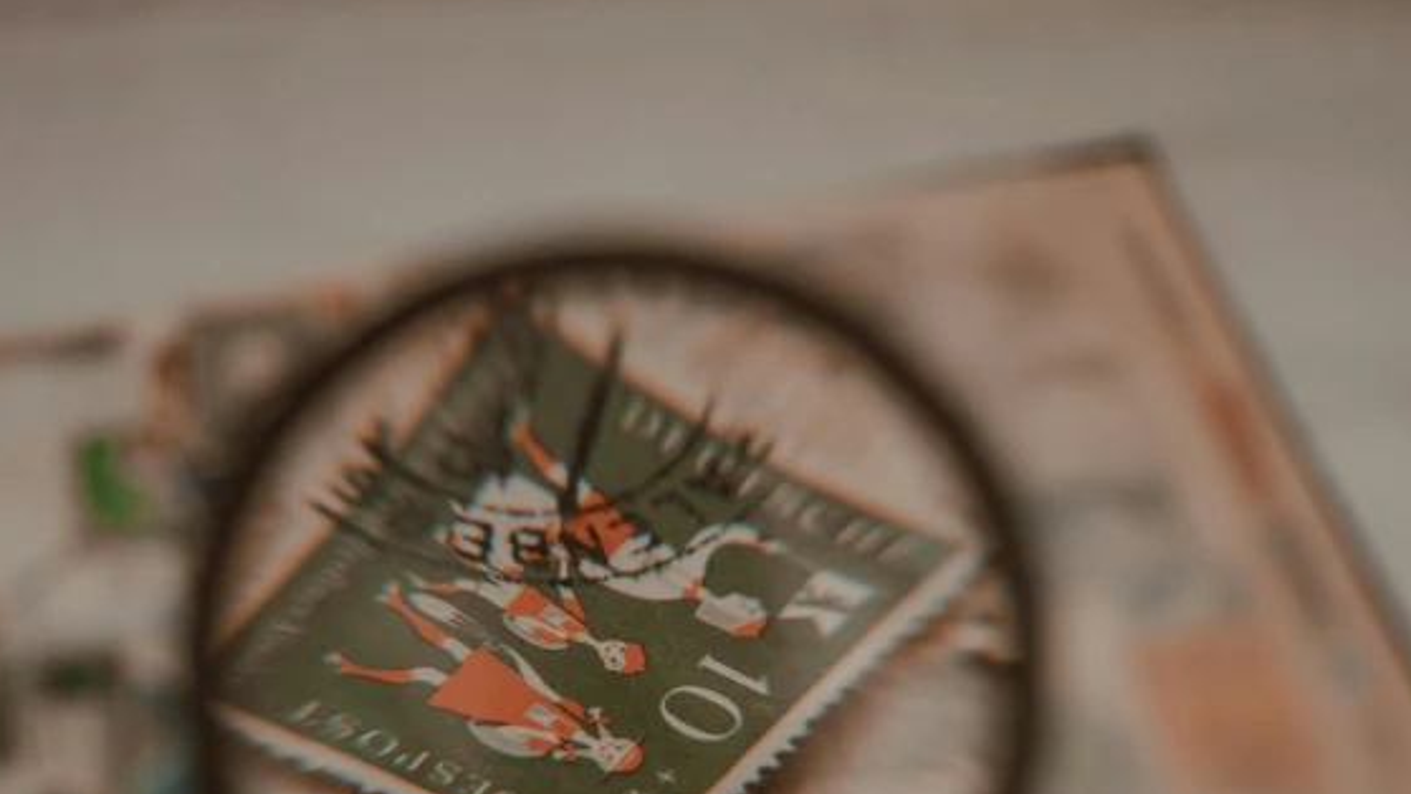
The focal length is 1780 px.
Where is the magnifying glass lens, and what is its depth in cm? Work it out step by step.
Position in the image: (620, 663)
Opposite edges: (211, 618), (1030, 716)
Size in the image = sqrt((1030 - 211)^2 + (716 - 618)^2) = 825 px
Physical size: about 8.2 cm
Depth = focal length * physical size / size in the image = 1780 * 8.2 / 825 = 17.7 cm
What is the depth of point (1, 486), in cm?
24.1
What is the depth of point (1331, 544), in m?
0.235
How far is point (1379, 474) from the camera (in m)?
0.244
